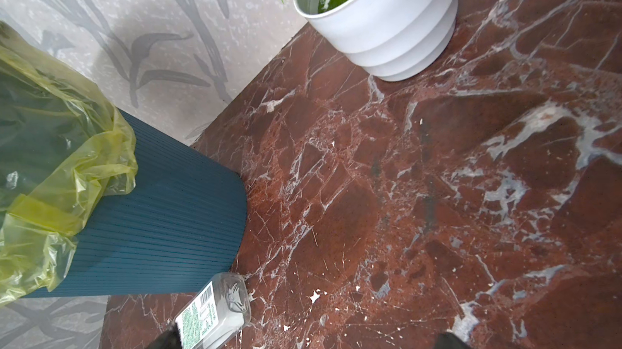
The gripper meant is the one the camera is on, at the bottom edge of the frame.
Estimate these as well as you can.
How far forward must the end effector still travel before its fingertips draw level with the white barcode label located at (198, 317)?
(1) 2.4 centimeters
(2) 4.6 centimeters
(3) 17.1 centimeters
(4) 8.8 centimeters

(3) 17.1 centimeters

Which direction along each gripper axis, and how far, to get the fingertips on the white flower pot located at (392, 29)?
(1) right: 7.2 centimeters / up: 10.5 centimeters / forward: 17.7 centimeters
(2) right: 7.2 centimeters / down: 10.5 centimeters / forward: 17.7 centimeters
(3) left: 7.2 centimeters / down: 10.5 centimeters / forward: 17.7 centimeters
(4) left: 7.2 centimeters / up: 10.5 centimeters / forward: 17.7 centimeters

(1) right: 7.2 centimeters / up: 10.5 centimeters / forward: 17.7 centimeters

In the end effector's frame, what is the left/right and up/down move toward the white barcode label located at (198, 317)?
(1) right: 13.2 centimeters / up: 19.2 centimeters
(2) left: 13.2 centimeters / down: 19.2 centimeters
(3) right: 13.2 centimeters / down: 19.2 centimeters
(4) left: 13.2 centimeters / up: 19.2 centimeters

(2) left: 13.2 centimeters / down: 19.2 centimeters

